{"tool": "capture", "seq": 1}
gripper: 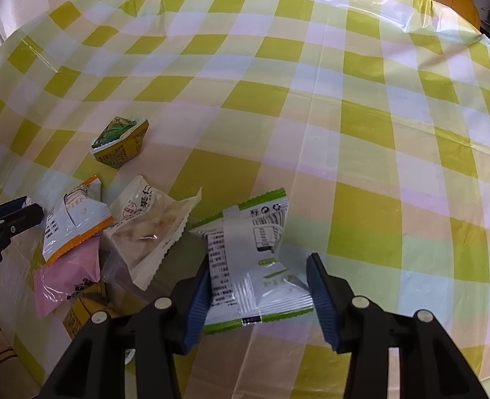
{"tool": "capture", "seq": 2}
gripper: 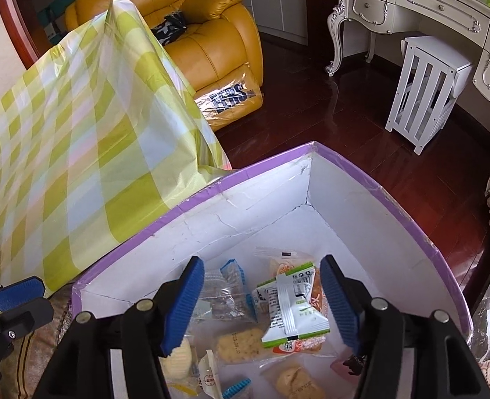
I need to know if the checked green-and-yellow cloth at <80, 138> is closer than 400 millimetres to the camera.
yes
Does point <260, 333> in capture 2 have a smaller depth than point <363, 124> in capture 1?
no
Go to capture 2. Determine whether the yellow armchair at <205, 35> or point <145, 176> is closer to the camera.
point <145, 176>
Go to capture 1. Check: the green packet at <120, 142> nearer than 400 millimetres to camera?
yes
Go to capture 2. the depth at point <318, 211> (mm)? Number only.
282
